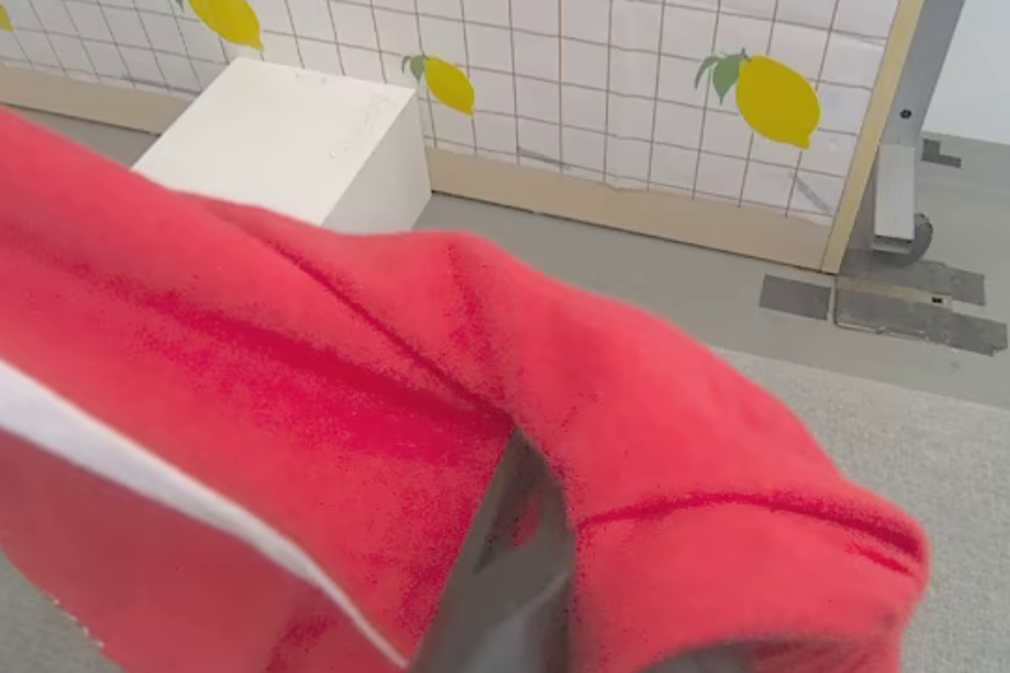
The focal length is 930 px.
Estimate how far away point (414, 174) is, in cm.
102.6
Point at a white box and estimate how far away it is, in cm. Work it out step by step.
Location: (290, 143)
Edge pixels: (173, 123), (425, 168)
Apparent size = √((425 − 173)² + (168 − 123)²) = 256 px
Actual size ≈ 26.2 cm
Depth = focal length × actual size ÷ apparent size = 930 × 26.2 ÷ 256 = 95.2 cm
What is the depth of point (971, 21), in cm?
92.3
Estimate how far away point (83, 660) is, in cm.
35.2
